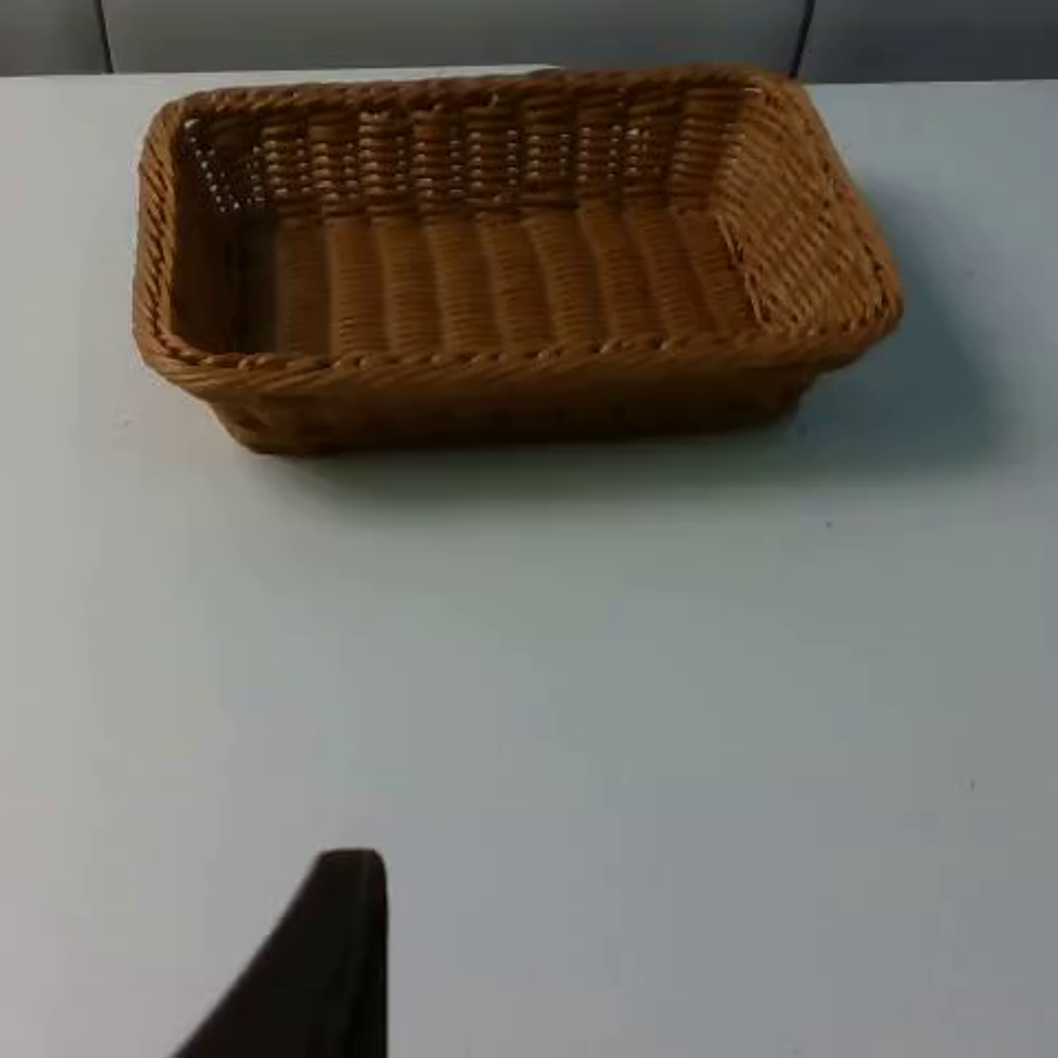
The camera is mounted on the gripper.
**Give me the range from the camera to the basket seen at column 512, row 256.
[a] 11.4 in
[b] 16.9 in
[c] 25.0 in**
c

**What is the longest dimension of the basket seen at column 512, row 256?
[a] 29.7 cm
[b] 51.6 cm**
a

